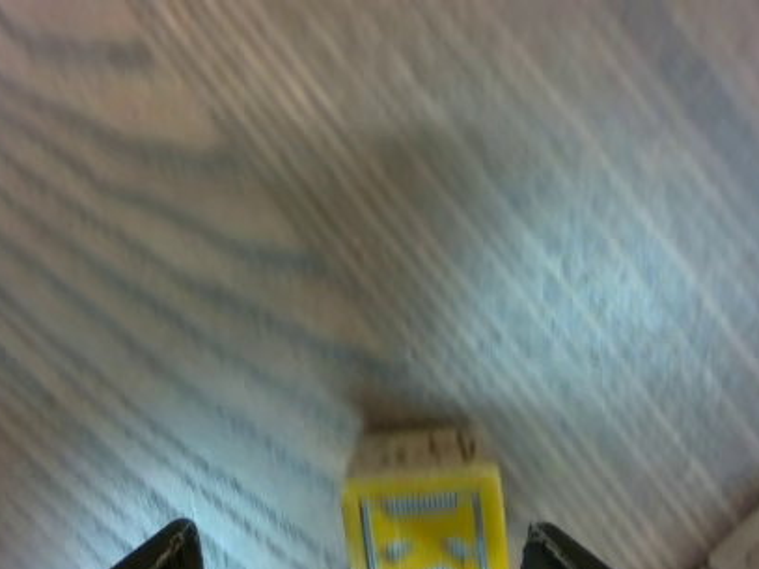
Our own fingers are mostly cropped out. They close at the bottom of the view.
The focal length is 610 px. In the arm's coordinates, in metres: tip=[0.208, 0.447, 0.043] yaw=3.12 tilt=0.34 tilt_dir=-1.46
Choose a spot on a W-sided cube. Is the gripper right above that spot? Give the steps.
W-sided cube: pixel (424, 502)
Spot straight below the gripper: (362, 506)
Error right in the picture ≈ 0.012 m
Error up in the picture ≈ 0.001 m
Picture right, in the arm's axes = (cos(yaw), sin(yaw)) = (cos(3.12), sin(3.12)) = (-1.000, 0.022)
Picture up, in the arm's axes = (-sin(yaw), cos(yaw)) = (-0.022, -1.000)
Move = error right * picture right + error up * picture up = 0.012 * (-1.000, 0.022) + 0.001 * (-0.022, -1.000) = (-0.012, -0.001) m
Goal = tip + move = (0.208, 0.447) + (-0.012, -0.001) = (0.196, 0.446) m
Length of the move = sqrt((-0.012)^2 + (-0.001)^2) = 0.012 m
Lined up (within 0.02 m)? 0.012 < 0.02, so yes
